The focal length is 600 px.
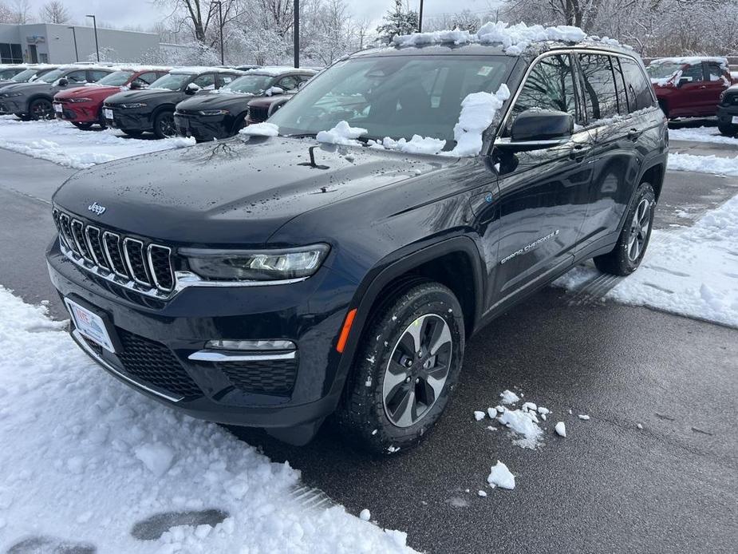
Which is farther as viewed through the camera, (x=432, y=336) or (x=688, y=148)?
(x=688, y=148)

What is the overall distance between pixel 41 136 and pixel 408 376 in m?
14.6

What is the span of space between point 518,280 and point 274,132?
1680 millimetres

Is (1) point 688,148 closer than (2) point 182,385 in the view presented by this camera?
No

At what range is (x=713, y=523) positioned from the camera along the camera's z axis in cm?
241

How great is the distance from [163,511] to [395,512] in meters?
0.90

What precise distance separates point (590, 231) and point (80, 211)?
3171 mm

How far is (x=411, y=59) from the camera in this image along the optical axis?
3666 millimetres

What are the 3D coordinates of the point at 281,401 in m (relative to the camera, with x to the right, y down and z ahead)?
(-0.32, 0.46, 2.21)

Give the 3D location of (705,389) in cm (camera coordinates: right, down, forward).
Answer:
(193, 65, 344)

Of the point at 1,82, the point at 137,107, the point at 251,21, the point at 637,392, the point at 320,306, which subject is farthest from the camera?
the point at 251,21

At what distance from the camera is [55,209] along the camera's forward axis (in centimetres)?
284

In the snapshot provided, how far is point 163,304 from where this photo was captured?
2.16 metres

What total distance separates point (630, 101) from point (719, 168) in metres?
7.09

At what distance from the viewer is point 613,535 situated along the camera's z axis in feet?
7.65

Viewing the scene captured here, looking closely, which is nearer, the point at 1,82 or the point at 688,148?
the point at 688,148

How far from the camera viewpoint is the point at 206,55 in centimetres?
4506

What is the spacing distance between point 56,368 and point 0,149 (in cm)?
1132

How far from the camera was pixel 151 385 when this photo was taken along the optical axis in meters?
2.38

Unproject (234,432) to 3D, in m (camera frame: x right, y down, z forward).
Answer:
(-0.64, 0.73, 2.83)

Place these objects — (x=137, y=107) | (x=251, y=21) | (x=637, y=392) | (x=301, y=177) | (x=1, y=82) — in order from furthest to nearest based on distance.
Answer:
(x=251, y=21)
(x=1, y=82)
(x=137, y=107)
(x=637, y=392)
(x=301, y=177)

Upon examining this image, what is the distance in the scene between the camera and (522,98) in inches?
129

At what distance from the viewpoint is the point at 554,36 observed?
150 inches
